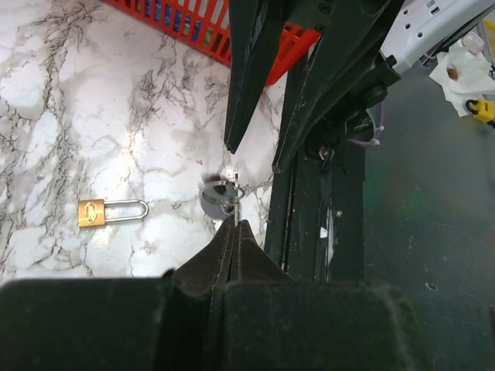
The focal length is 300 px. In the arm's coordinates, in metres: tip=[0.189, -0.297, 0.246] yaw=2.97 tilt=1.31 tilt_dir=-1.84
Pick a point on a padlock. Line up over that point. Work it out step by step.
Padlock: at (91, 209)
Going straight down, the gripper lands at: (176, 281)
Offset right in the image ≈ -0.100 m
Offset up in the image ≈ 0.070 m
Image right, in the arm's axes = (cos(yaw), sin(yaw)) = (cos(2.97), sin(2.97)) = (-0.985, 0.171)
Image up, in the arm's axes = (-sin(yaw), cos(yaw)) = (-0.171, -0.985)
Move = offset right × image right + offset up × image up = -0.100 × (-0.985, 0.171) + 0.070 × (-0.171, -0.985) = (0.087, -0.086) m
Goal = tip + move = (0.189, -0.297) + (0.087, -0.086) = (0.276, -0.383) m
Distance to move = √(0.087² + (-0.086)²) = 0.122 m
Lined up already (within 0.02 m)? 0.122 ≥ 0.02, so no
